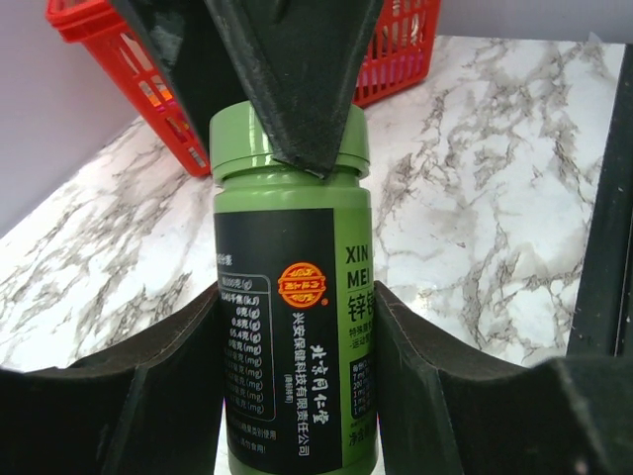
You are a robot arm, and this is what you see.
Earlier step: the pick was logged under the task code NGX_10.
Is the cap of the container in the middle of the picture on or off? On
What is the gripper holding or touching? It is gripping a green bottle with a black label.
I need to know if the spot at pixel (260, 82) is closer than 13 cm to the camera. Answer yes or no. yes
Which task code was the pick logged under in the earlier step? NGX_10
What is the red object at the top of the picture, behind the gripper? It is a red plastic basket with slotted sides.
